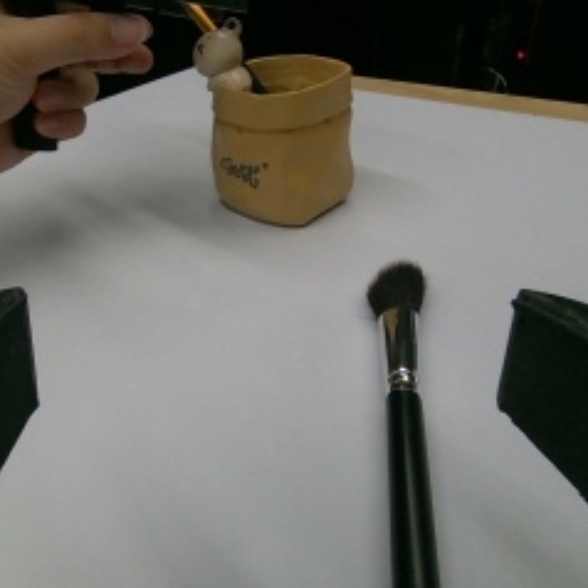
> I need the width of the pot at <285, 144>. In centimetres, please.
Roughly 8cm.
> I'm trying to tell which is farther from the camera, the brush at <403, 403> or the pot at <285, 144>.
That's the pot.
